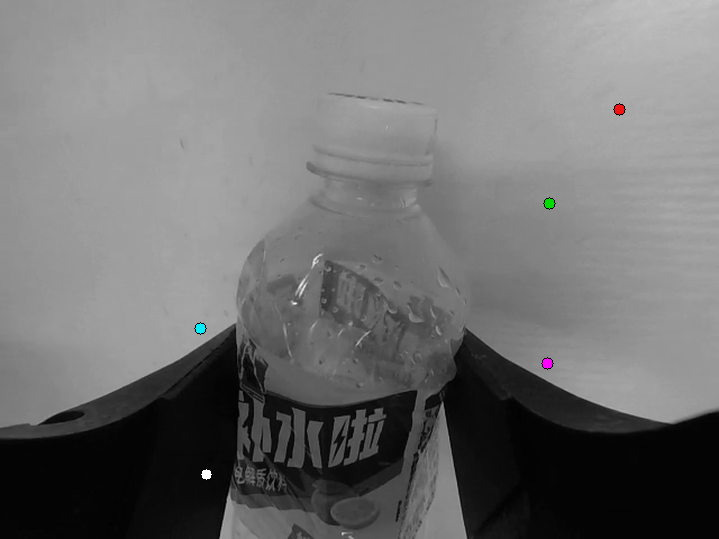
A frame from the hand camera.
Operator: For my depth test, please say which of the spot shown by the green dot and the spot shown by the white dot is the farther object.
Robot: the spot shown by the green dot
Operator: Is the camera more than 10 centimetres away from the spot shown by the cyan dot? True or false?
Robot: true
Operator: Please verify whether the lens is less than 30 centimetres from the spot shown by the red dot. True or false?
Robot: true
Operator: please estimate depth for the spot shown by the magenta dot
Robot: around 16.3 centimetres
